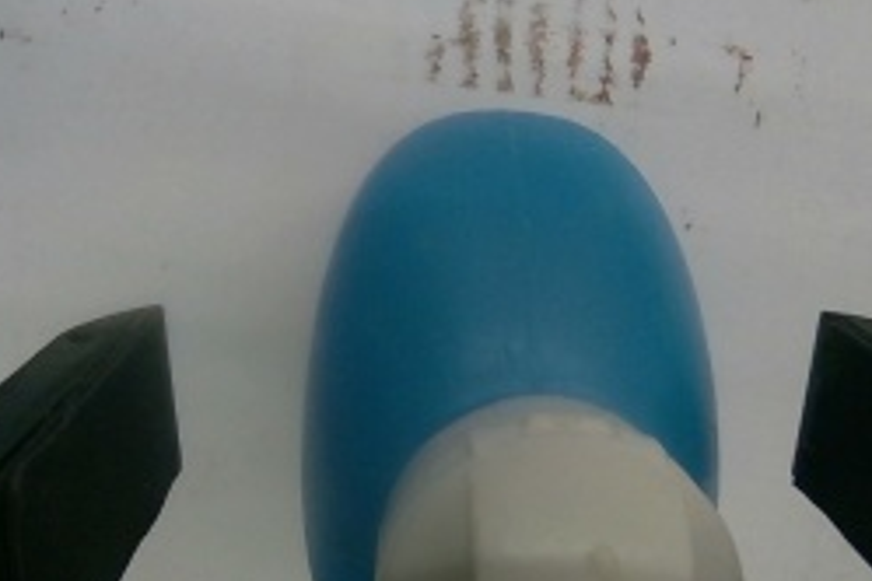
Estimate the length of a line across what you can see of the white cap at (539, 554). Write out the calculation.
Actual size ~ 3.0 cm
Endpoints: (379, 554), (737, 554)
Size in the image = 737 - 379 = 358 px
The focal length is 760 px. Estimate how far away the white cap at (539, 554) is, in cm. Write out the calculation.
Depth = focal length * actual size / size in the image = 760 * 3.0 / 358 = 6.4 cm
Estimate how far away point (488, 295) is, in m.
0.084
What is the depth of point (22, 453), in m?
0.065
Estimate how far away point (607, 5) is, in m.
0.244
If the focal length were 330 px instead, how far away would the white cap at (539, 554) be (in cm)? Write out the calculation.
Depth = focal length * actual size / size in the image = 330 * 3.0 / 358 = 2.8 cm
